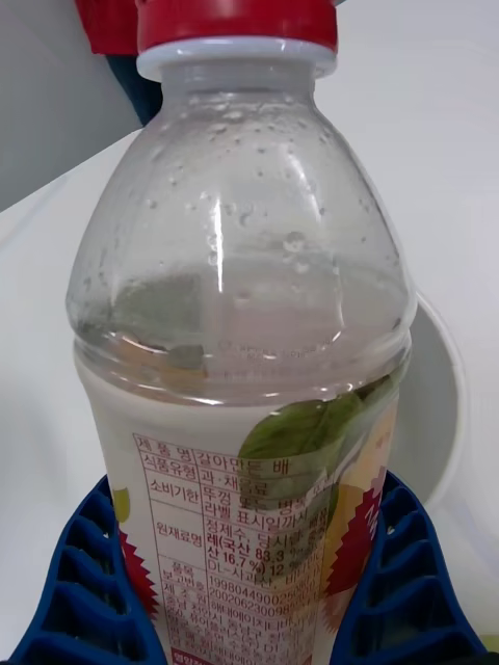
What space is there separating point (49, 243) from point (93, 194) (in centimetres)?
10.5

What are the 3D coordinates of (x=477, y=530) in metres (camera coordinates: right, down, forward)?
(0.236, 0.198, 0.411)

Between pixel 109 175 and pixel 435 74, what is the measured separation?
537 mm

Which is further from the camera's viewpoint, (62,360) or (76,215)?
(76,215)

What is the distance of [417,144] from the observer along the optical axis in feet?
1.898

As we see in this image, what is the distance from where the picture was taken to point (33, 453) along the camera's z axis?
0.499 meters

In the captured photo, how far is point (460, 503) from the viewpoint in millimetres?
421

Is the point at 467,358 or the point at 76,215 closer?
the point at 467,358

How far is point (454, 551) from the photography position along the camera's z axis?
1.335 feet

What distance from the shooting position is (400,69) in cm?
64.2

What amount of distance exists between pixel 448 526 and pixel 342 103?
1.992 ft

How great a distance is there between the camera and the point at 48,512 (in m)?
0.467

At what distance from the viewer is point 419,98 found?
612 mm

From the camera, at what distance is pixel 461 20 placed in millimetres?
657

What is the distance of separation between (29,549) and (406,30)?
932 millimetres

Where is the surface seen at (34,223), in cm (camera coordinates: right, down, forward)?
(-34.1, -18.1, 65.7)

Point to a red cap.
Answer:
(237, 23)

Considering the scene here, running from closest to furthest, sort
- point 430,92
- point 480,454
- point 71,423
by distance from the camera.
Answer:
1. point 480,454
2. point 71,423
3. point 430,92
